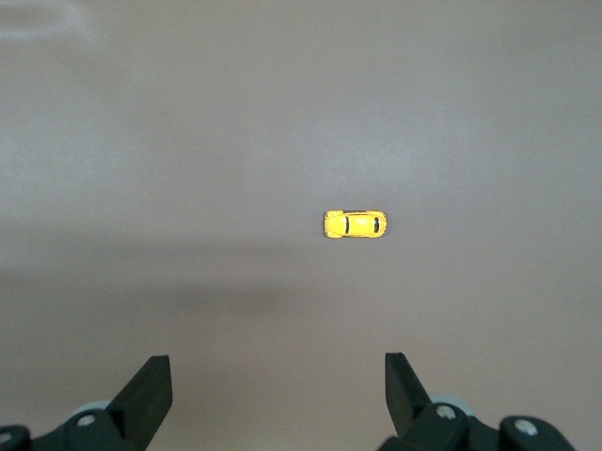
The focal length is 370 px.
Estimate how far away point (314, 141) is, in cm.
64.4
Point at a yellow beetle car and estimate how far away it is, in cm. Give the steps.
Location: (341, 223)
Edge pixels: (324, 224), (386, 224)
Size in the image = 386 - 324 = 62 px
True size ≈ 10.4 cm
Distance = focal length × true size / size in the image = 370 × 10.4 / 62 = 62.1 cm
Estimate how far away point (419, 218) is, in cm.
64.6
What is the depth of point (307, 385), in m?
0.68
